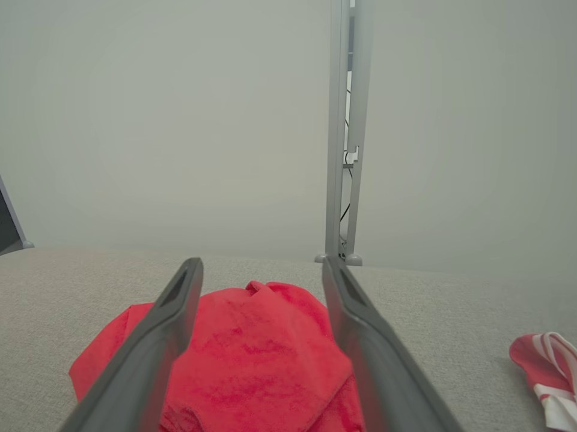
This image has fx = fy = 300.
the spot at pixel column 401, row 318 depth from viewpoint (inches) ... 12.7
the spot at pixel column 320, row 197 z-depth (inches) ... 28.0
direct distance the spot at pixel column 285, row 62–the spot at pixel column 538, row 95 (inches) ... 18.6
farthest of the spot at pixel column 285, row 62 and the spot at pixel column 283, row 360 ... spot at pixel column 285, row 62
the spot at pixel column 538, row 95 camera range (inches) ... 22.9
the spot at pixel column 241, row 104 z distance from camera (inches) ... 26.1
